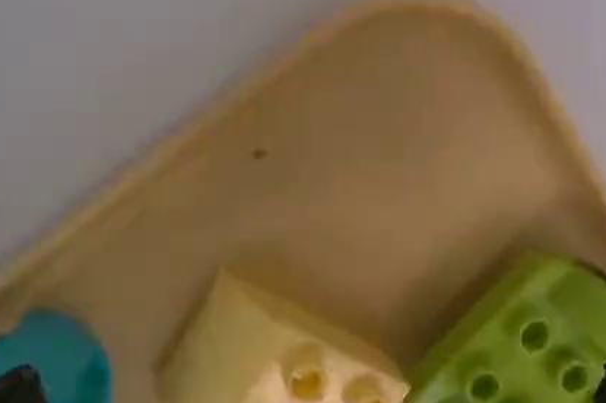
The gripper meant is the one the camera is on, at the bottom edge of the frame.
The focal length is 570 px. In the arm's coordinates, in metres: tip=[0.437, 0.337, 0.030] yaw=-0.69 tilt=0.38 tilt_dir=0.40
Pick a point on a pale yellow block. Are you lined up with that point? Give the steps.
Pale yellow block: at (282, 387)
Where the gripper would land: (299, 329)
Offset right in the picture ≈ -0.004 m
Offset up in the picture ≈ -0.012 m
Picture right, in the arm's axes = (cos(yaw), sin(yaw)) = (cos(-0.69), sin(-0.69)) = (0.771, -0.637)
Picture up, in the arm's axes = (-sin(yaw), cos(yaw)) = (0.637, 0.771)
Move = offset right × picture right + offset up × picture up = -0.004 × (0.771, -0.637) + (-0.012) × (0.637, 0.771) = (-0.011, -0.007) m
Goal = tip + move = (0.437, 0.337) + (-0.011, -0.007) = (0.426, 0.330) m
Length of the move = √((-0.011)² + (-0.007)²) = 0.013 m
Lined up (within 0.02 m)? 0.013 < 0.02, so yes
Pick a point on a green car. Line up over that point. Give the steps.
Green car: at (529, 380)
Where the gripper would land: (299, 329)
Offset right in the picture ≈ 0.054 m
Offset up in the picture ≈ -0.015 m
Picture right, in the arm's axes = (cos(yaw), sin(yaw)) = (cos(-0.69), sin(-0.69)) = (0.771, -0.637)
Picture up, in the arm's axes = (-sin(yaw), cos(yaw)) = (0.637, 0.771)
Move = offset right × picture right + offset up × picture up = 0.054 × (0.771, -0.637) + (-0.015) × (0.637, 0.771) = (0.032, -0.046) m
Goal = tip + move = (0.437, 0.337) + (0.032, -0.046) = (0.469, 0.291) m
Length of the move = √(0.032² + (-0.046)²) = 0.056 m
Lined up before moving (within 0.02 m)? 0.056 ≥ 0.02, so no
